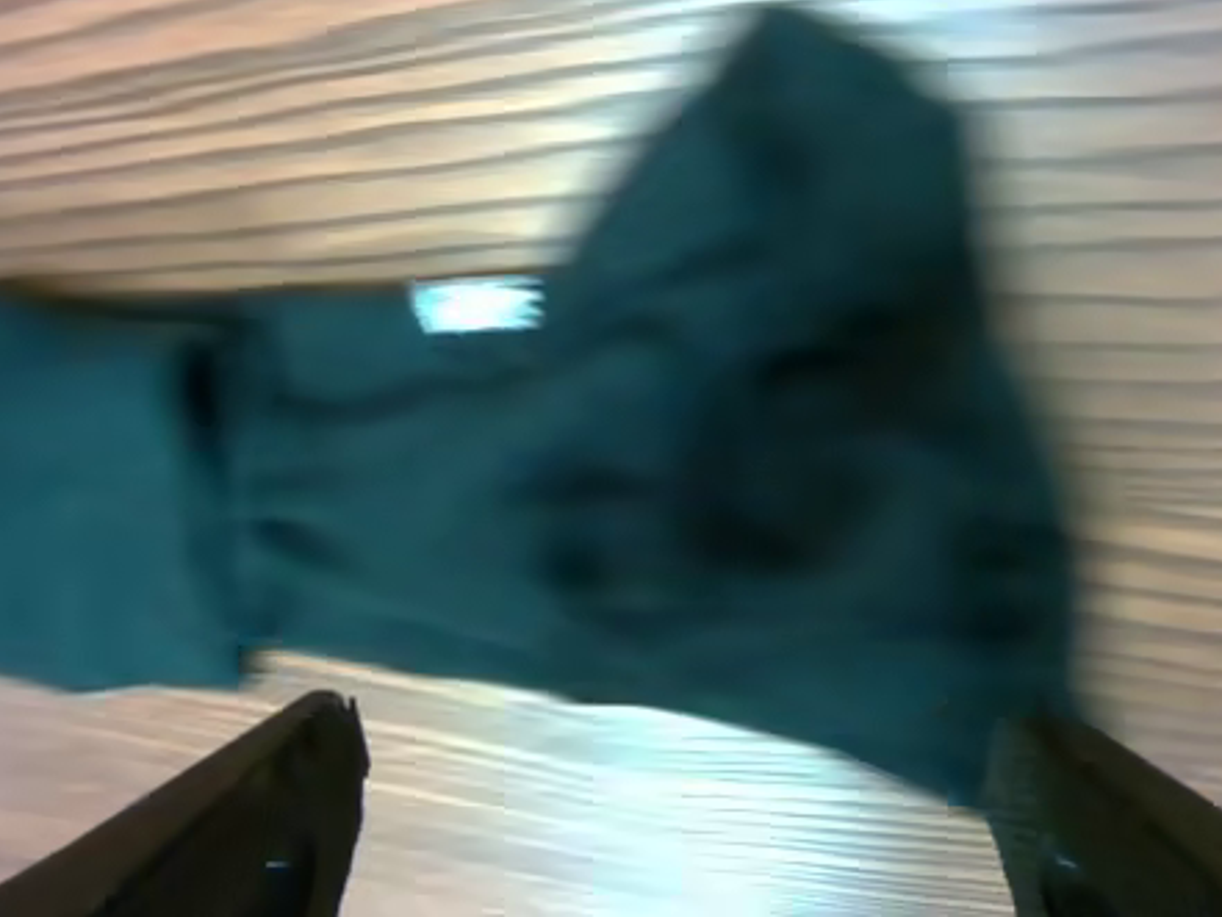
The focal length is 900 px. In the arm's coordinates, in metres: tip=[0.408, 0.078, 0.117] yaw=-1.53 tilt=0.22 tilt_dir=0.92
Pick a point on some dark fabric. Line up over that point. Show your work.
Dark fabric: at (685, 502)
Going straight down, the gripper lands at: (764, 416)
Error right in the picture ≈ -0.018 m
Error up in the picture ≈ -0.022 m
Picture right, in the arm's axes = (cos(yaw), sin(yaw)) = (cos(-1.53), sin(-1.53)) = (0.041, -0.999)
Picture up, in the arm's axes = (-sin(yaw), cos(yaw)) = (0.999, 0.041)
Move = error right × picture right + error up × picture up = -0.018 × (0.041, -0.999) + (-0.022) × (0.999, 0.041) = (-0.023, 0.017) m
Goal = tip + move = (0.408, 0.078) + (-0.023, 0.017) = (0.385, 0.095) m
Length of the move = √((-0.023)² + 0.017²) = 0.029 m
Lined up to begin with (within 0.02 m)? 0.029 ≥ 0.02, so no
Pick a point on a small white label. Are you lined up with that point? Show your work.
Small white label: at (475, 303)
Going straight down, the gripper lands at: (764, 416)
Error right in the picture ≈ -0.071 m
Error up in the picture ≈ 0.024 m
Picture right, in the arm's axes = (cos(yaw), sin(yaw)) = (cos(-1.53), sin(-1.53)) = (0.041, -0.999)
Picture up, in the arm's axes = (-sin(yaw), cos(yaw)) = (0.999, 0.041)
Move = error right × picture right + error up × picture up = -0.071 × (0.041, -0.999) + 0.024 × (0.999, 0.041) = (0.021, 0.072) m
Goal = tip + move = (0.408, 0.078) + (0.021, 0.072) = (0.429, 0.150) m
Length of the move = √(0.021² + 0.072²) = 0.075 m
Lined up (within 0.02 m)? 0.075 ≥ 0.02, so no
